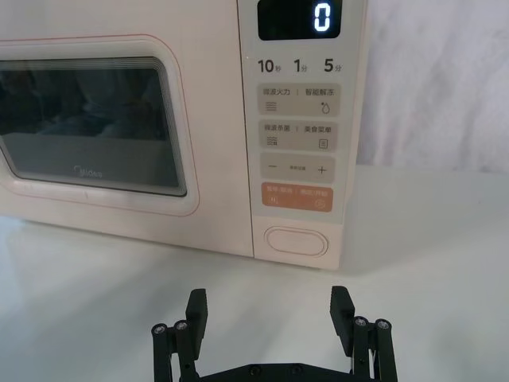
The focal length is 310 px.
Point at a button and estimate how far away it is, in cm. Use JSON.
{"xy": [296, 241], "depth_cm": 27.9}
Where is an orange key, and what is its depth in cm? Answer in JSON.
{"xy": [297, 196], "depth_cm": 25.6}
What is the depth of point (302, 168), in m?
0.243
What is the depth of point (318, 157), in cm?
23.5
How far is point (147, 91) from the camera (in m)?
0.256
